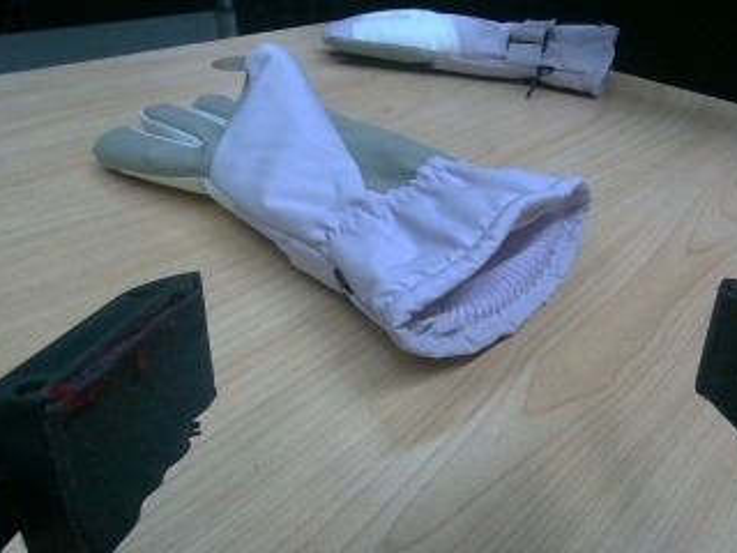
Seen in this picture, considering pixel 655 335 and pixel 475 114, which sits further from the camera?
pixel 475 114

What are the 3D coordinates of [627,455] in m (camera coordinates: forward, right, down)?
(0.140, 0.076, 0.052)

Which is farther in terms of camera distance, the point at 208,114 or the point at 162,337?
the point at 208,114

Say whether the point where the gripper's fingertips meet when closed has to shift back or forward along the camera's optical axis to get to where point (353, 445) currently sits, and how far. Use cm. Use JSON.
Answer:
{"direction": "forward", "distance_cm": 3.4}

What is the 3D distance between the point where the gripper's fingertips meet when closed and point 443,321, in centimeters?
4.8

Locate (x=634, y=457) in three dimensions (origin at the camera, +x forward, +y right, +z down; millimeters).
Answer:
(140, 78, 53)

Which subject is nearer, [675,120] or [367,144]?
[367,144]

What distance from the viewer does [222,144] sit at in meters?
0.231

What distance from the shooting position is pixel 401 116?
0.347 m

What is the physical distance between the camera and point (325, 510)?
131 mm

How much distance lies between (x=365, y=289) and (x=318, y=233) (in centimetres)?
3.5

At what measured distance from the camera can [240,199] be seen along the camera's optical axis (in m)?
0.209

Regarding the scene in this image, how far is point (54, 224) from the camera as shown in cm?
24.2

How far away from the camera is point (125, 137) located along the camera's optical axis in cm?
26.8

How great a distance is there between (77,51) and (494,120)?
1241 mm

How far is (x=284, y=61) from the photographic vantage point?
0.248 m

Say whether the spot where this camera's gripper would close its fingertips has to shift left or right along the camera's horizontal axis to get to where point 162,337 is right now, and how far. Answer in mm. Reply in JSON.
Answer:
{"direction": "left", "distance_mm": 49}

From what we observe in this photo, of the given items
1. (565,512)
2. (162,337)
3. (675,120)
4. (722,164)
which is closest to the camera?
(162,337)

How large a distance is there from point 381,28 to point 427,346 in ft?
1.141

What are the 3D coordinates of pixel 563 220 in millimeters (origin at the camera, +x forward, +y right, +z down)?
(196, 79, -23)

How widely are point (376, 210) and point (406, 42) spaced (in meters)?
0.278

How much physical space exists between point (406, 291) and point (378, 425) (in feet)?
0.135

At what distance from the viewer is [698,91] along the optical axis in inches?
16.11

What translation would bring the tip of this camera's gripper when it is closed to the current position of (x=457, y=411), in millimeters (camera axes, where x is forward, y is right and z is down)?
(42, 9, 35)

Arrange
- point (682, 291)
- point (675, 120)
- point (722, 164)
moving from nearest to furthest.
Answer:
point (682, 291), point (722, 164), point (675, 120)

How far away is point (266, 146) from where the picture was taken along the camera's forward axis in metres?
0.215
